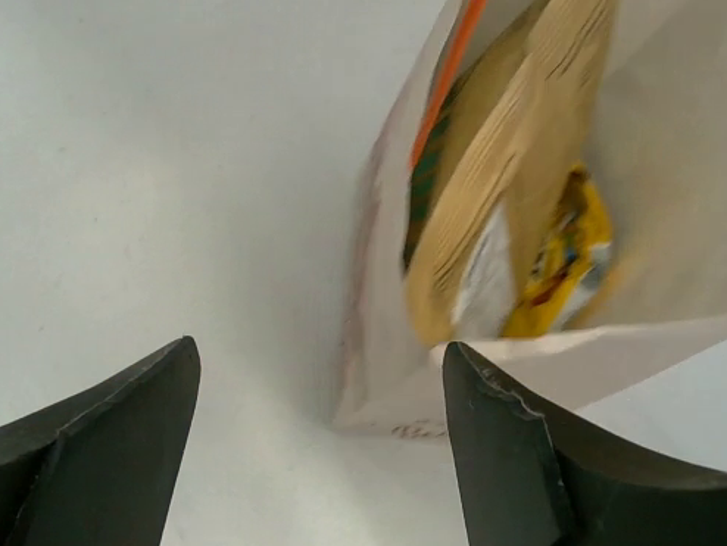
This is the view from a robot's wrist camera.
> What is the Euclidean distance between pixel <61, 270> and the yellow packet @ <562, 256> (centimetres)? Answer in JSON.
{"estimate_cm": 34.2}
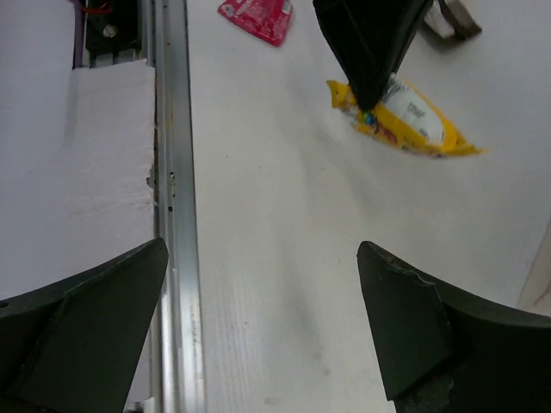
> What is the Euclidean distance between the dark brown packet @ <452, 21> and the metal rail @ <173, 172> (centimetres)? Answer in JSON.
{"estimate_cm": 34.7}
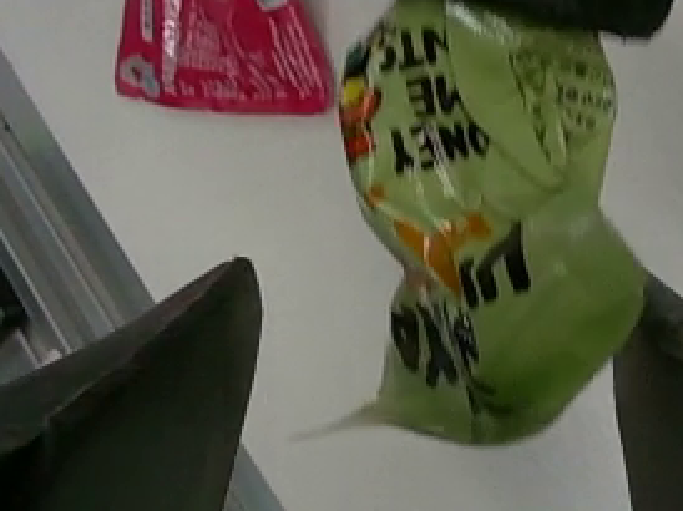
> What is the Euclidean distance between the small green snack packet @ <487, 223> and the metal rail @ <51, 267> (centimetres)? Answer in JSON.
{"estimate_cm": 34.8}
